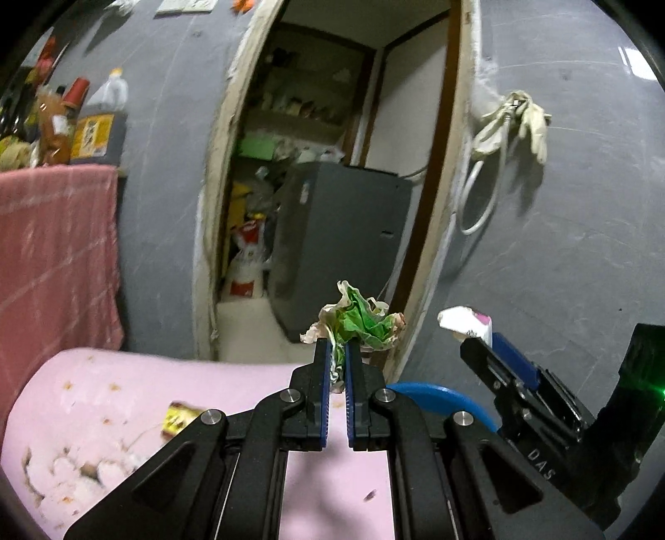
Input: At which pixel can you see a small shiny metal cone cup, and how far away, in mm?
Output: small shiny metal cone cup not visible
Input: Find a crumpled green wrapper. Give the pixel, then the depth in mm.
Output: (358, 322), 118 mm
Input: How far is pixel (215, 303) located from the yellow scrap @ (179, 418)? (in mm) A rough figure will do. Leave out the unit.
Output: 556
